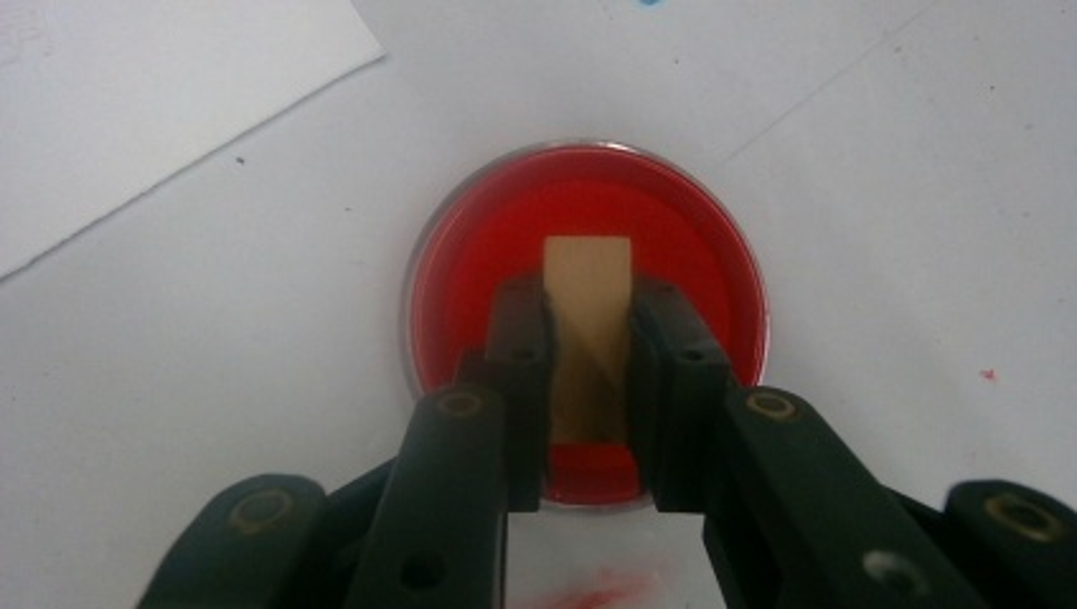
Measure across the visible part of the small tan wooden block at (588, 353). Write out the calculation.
Real size ≈ 3.5 cm
Endpoints: (588, 237), (588, 440)
Apparent size = 440 - 237 = 203 px
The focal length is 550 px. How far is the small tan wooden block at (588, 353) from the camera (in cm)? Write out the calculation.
Distance from the camera = focal length × real size / apparent size = 550 × 3.5 / 203 = 9.5 cm
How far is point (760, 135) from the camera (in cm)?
14.0
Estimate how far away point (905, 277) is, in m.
0.140
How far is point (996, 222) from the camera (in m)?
0.145
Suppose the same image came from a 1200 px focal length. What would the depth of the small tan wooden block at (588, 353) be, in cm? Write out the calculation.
Distance from the camera = focal length × real size / apparent size = 1200 × 3.5 / 203 = 20.7 cm
